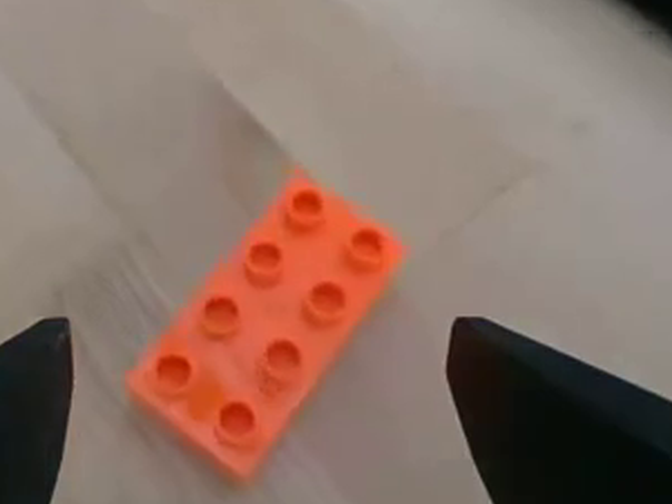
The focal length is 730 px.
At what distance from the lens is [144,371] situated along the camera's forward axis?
0.144 metres

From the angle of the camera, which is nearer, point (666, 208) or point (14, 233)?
point (14, 233)

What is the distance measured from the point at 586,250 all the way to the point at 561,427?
0.116m

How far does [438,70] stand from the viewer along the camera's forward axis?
21.1 cm

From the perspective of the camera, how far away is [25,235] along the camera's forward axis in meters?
0.171

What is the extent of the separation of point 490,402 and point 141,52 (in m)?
0.145

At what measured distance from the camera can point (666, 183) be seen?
206 mm

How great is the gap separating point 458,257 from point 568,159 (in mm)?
44

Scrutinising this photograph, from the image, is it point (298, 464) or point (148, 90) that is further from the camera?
point (148, 90)

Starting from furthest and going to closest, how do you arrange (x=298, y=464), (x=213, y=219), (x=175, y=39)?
(x=175, y=39), (x=213, y=219), (x=298, y=464)

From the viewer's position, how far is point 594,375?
3.57 inches

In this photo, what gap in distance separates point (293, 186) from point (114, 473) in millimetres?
75

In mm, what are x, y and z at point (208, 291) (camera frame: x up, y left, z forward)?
(-8, 27, 151)

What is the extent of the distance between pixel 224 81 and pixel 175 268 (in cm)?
5.8

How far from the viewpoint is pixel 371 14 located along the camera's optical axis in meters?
0.216

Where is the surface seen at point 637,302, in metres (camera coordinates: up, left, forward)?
(-0.012, -0.070, 0.190)

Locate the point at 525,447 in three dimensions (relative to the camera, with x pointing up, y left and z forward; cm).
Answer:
(-2.3, -2.2, 9.3)

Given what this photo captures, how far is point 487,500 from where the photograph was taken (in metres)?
0.165

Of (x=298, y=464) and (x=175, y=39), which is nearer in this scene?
(x=298, y=464)

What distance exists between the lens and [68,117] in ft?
0.611

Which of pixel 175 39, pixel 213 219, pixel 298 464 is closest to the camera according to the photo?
pixel 298 464

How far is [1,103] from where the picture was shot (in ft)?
0.605

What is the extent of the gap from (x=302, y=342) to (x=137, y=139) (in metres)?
0.075
